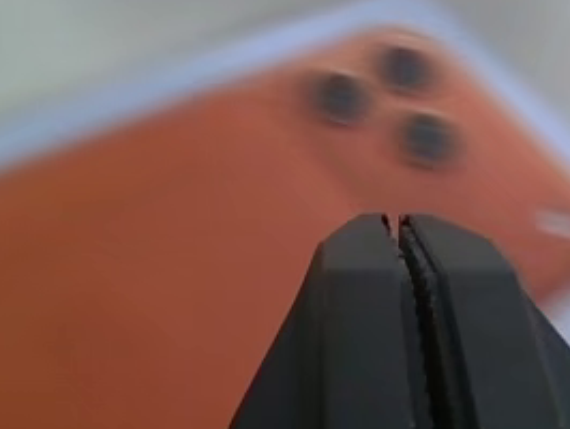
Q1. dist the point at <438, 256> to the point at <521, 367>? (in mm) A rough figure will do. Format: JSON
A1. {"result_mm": 16}

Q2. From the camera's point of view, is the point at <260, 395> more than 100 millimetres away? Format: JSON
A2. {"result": false}

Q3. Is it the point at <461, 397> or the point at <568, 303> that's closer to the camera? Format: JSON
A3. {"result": "point at <461, 397>"}

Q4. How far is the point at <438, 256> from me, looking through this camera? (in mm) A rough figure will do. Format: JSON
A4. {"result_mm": 80}

